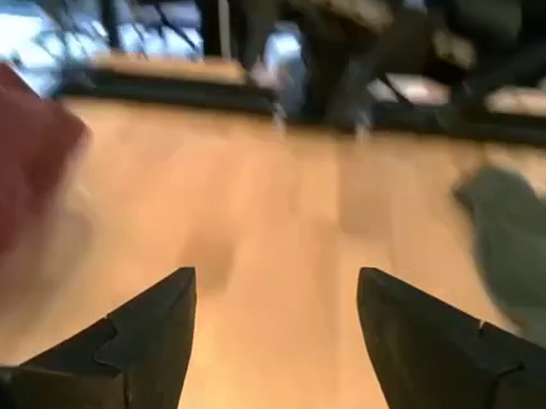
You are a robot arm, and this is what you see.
The camera sees the point at (455, 122) at a depth of 0.592 metres.
In this image, the depth of the point at (394, 157) is roughly 0.543 metres.
The distance from the camera to the point at (26, 91) comes out to 0.263 metres.
